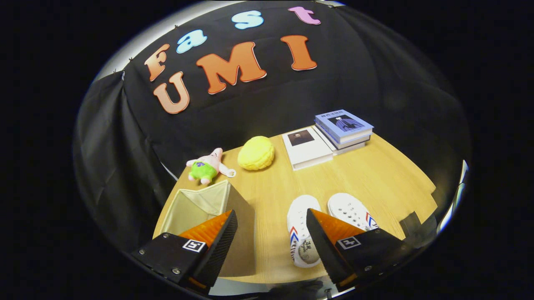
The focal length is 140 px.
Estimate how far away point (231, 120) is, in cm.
77.3
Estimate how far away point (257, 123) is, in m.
0.792
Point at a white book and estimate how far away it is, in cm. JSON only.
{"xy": [308, 150], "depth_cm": 50.4}
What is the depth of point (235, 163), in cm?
65.6
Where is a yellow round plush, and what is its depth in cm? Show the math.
Location: (256, 153)
Endpoints: (239, 152), (274, 152)
Size in pixels = 274 - 239 = 35 px
Physical size ~ 13.5 cm
Depth = focal length * physical size / size in pixels = 140 * 13.5 / 35 = 54.0 cm
